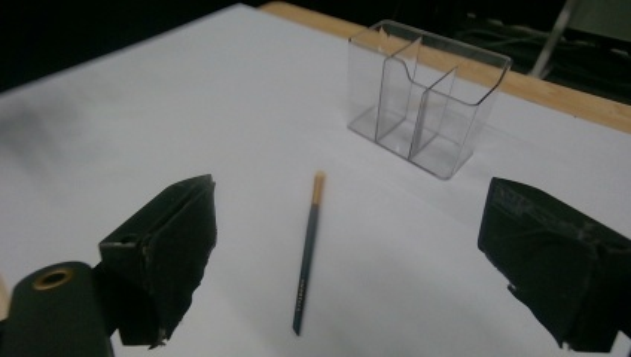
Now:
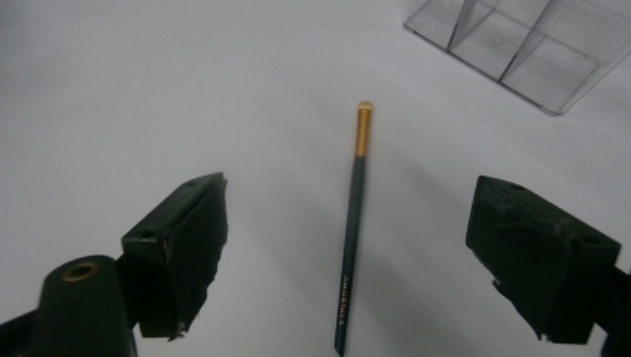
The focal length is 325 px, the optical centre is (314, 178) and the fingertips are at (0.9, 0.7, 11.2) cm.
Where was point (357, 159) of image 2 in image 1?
[313, 206]
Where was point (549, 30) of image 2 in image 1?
[439, 131]
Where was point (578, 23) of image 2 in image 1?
[455, 127]
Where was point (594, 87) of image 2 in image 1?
[468, 163]
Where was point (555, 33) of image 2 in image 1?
[442, 132]
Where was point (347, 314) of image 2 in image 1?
[303, 305]
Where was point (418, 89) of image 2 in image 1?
[357, 165]
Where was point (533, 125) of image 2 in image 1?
[431, 186]
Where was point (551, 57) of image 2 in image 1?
[440, 146]
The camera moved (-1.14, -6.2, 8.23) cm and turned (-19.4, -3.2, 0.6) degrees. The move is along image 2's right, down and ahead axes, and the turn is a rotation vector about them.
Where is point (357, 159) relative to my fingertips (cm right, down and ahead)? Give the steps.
Same point in image 1: (313, 206)
Lens distortion: small
Without the rotation = (313, 206) rotated by (19.4, 3.2, -0.6) degrees = (331, 94)
Disparity in y = 94 - 159 = -65 px
Pixels from centre = 94 - 178 = -84 px
Depth = (focal length · move down - pixels from centre · move ahead) / disparity = (325 · (-6.2) - (-84) · 8.23) / (-65) = (-2015 - (-691.32)) / (-65) = -1323.68 / (-65) = 20.4 cm
Right of the camera = (x - centre x) · depth / focal length = (357 - 314) · 20.4 / 325 = 2.7 cm
Down from the camera = (y - centre y) · depth / focal length = (159 - 178) · 20.4 / 325 = -1.2 cm
From the fingertips = (right, down, depth) - fingertips = (2.7, -1.2, 20.4) - (0.9, 0.7, 11.2) = (1.8, -1.9, 9.2) cm
If I closed now, would that point be between the fingertips? no
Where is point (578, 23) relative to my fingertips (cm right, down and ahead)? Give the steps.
Same point in image 1: (455, 127)
Lens distortion: small
Without the rotation = (455, 127) rotated by (19.4, 3.2, -0.6) degrees = (495, -3)
Disparity in x = 495 - 578 = -83 px
Pixels from centre = 495 - 314 = 181 px
Depth = (focal length · move right - pixels from centre · move ahead) / disparity = (325 · (-1.14) - 181 · 8.23) / (-83) = (-370.5 - 1489.63) / (-83) = -1860.13 / (-83) = 22.4 cm
Right of the camera ≈ 18.3 cm
Down from the camera ≈ -10.8 cm
From the fingertips = (right, down, depth) - fingertips = (18.3, -10.8, 22.4) - (0.9, 0.7, 11.2) = (17.4, -11.5, 11.2) cm
If I closed now, would that point be between the fingertips? no
